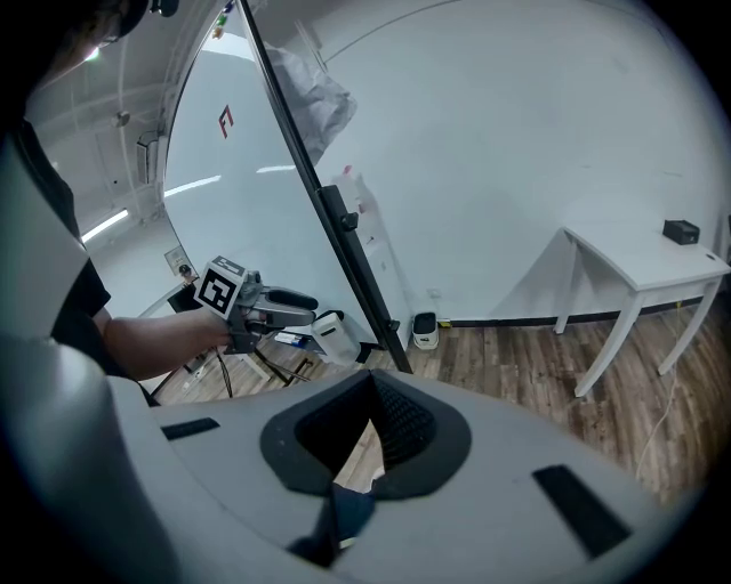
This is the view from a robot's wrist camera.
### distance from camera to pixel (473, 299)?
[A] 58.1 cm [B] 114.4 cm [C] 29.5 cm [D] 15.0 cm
B

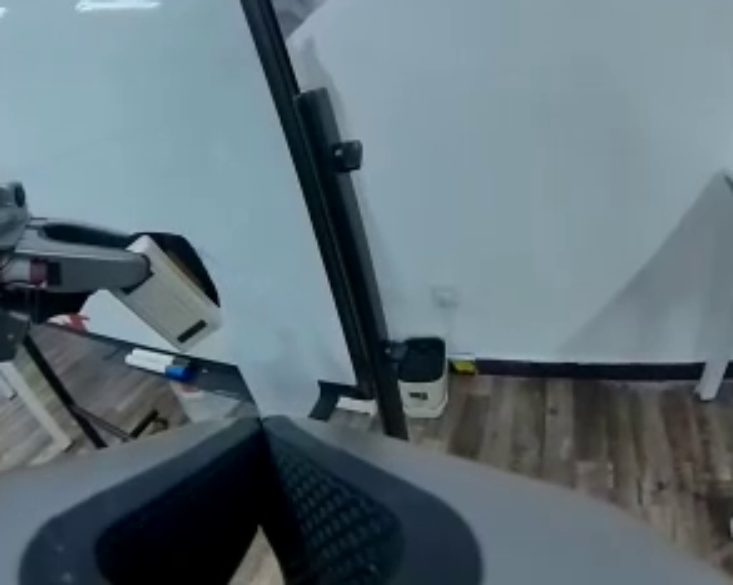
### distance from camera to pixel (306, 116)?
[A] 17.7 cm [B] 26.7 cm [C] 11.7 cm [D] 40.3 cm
B

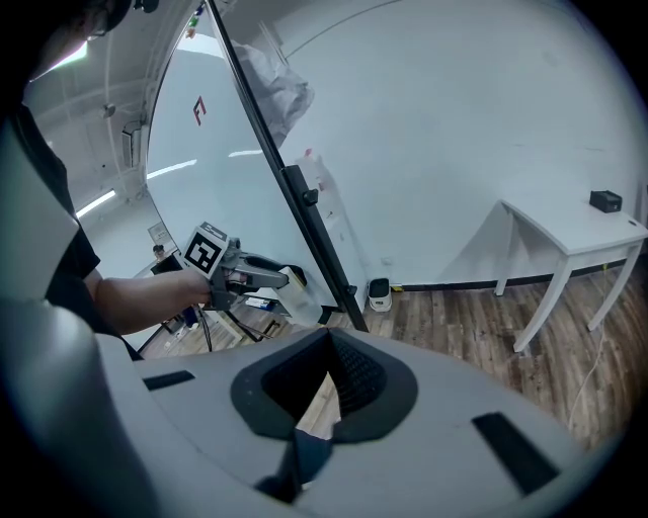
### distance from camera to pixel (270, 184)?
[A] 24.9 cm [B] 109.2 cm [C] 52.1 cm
A

